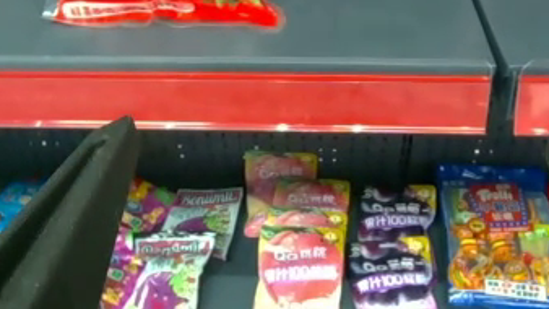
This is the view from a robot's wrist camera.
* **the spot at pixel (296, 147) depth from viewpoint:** 84.0 centimetres.
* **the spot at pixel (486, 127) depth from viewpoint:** 36.4 centimetres.
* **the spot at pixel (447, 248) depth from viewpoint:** 71.8 centimetres.
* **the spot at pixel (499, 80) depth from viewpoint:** 36.1 centimetres.
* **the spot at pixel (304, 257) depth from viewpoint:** 71.0 centimetres.
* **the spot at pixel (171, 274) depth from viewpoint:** 72.4 centimetres.
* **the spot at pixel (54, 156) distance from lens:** 92.9 centimetres.
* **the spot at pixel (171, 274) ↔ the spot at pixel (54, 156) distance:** 34.8 centimetres.
